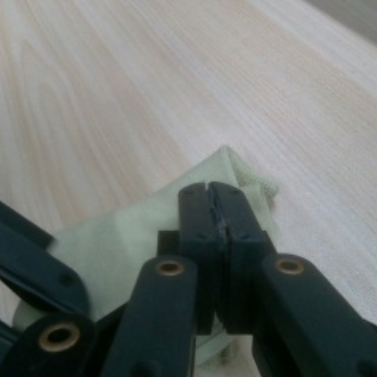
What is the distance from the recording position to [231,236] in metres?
0.08

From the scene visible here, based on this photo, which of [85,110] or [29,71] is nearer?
[85,110]

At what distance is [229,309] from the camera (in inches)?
3.08

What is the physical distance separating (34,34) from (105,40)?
0.06 meters

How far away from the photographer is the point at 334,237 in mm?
125

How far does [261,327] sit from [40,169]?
0.445ft

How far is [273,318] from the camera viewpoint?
64 millimetres

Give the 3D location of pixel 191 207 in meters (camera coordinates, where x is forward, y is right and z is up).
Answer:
(0.090, 0.001, -0.005)

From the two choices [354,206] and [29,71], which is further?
[29,71]

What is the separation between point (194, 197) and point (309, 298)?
4.3 centimetres

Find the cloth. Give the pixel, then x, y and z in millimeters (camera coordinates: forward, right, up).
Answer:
(118, 242), at (107, -22, -17)

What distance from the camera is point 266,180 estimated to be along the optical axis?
138 mm

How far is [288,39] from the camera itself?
0.573 ft

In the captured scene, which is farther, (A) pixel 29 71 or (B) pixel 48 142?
(A) pixel 29 71

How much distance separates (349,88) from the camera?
6.05 inches

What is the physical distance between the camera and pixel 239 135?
0.15m

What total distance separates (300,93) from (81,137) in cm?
10.6

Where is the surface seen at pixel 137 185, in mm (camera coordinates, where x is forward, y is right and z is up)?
(152, -23, 1)
